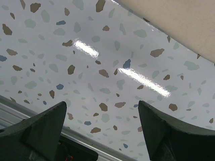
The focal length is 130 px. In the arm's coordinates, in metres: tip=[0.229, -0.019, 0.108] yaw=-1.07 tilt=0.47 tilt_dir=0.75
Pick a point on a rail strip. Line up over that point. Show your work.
Rail strip: at (87, 142)
Spot straight below the gripper: (111, 74)
Offset right in the image ≈ -0.054 m
Offset up in the image ≈ -0.173 m
Image right, in the arm's axes = (cos(yaw), sin(yaw)) = (cos(-1.07), sin(-1.07)) = (0.480, -0.877)
Image up, in the arm's axes = (-sin(yaw), cos(yaw)) = (0.877, 0.480)
Move = offset right * image right + offset up * image up = -0.054 * (0.480, -0.877) + (-0.173) * (0.877, 0.480) = (-0.178, -0.036) m
New position = tip + move = (0.229, -0.019) + (-0.178, -0.036) = (0.051, -0.055) m
Length of the move = sqrt((-0.178)^2 + (-0.036)^2) = 0.182 m
Lined up to begin with (within 0.02 m)? 0.182 >= 0.02, so no
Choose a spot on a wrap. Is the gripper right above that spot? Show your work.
Wrap: at (181, 20)
Spot straight below the gripper: (111, 74)
Offset right in the image ≈ 0.104 m
Offset up in the image ≈ 0.092 m
Image right, in the arm's axes = (cos(yaw), sin(yaw)) = (cos(-1.07), sin(-1.07)) = (0.480, -0.877)
Image up, in the arm's axes = (-sin(yaw), cos(yaw)) = (0.877, 0.480)
Move = offset right * image right + offset up * image up = 0.104 * (0.480, -0.877) + 0.092 * (0.877, 0.480) = (0.131, -0.047) m
New position = tip + move = (0.229, -0.019) + (0.131, -0.047) = (0.360, -0.066) m
Length of the move = sqrt(0.131^2 + (-0.047)^2) = 0.139 m
Lined up (within 0.02 m)? 0.139 >= 0.02, so no
